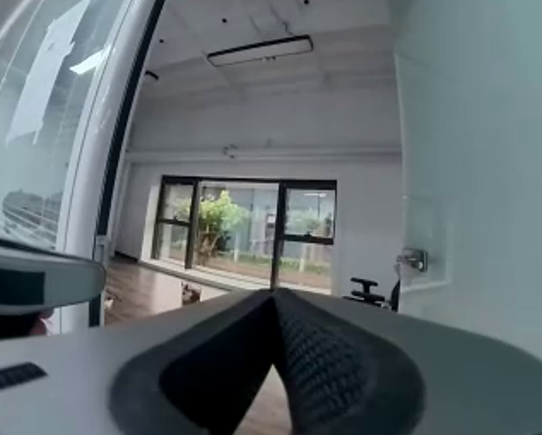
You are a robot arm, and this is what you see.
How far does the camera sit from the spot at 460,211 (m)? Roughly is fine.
0.7 m.
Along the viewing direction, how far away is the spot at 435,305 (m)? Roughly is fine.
0.8 m.
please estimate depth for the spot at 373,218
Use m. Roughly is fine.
3.5 m.
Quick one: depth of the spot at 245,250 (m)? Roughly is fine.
4.6 m.
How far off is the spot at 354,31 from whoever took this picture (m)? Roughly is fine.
2.5 m.
